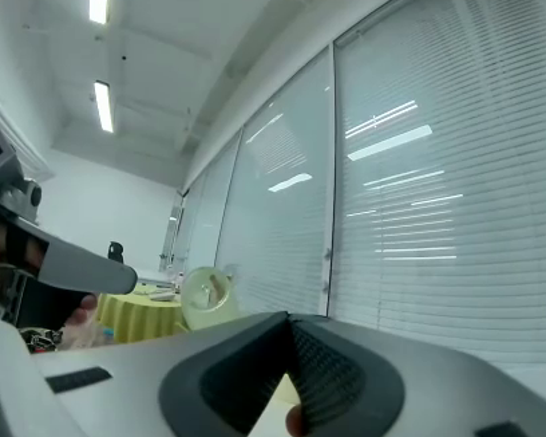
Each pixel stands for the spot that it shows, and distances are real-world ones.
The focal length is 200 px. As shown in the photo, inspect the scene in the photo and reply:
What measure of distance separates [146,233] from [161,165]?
1382 mm

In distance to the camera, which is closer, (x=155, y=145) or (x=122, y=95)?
(x=122, y=95)

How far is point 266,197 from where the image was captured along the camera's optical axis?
41.84 inches

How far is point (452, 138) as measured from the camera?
1.215 feet

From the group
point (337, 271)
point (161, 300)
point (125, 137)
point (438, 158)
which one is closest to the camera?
point (438, 158)

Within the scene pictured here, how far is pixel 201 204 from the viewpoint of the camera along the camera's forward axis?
226.5 centimetres

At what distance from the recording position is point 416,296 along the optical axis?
0.39m

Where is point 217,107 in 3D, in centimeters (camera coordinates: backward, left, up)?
(-280.2, 86.9, 167.4)

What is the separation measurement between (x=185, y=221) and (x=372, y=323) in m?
2.96

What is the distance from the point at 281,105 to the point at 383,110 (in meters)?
0.81

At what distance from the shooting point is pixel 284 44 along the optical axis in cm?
146.4

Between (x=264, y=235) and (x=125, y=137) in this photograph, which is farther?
(x=125, y=137)

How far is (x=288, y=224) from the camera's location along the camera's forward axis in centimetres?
85.6

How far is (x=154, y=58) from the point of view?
1.95 metres

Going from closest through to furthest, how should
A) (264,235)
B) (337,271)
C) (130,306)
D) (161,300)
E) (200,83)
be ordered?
(337,271) → (264,235) → (130,306) → (161,300) → (200,83)

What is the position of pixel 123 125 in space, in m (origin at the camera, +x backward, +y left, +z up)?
(-3.197, 2.884, 1.736)

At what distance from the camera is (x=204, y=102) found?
2544 millimetres

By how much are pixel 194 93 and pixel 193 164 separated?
4.260 ft

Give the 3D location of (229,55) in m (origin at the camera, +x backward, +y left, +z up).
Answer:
(-1.834, 0.509, 1.780)

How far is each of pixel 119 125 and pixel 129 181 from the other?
111.0cm

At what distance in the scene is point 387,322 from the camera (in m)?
0.43

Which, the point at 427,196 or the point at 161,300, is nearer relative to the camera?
the point at 427,196

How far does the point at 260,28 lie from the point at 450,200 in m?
2.37
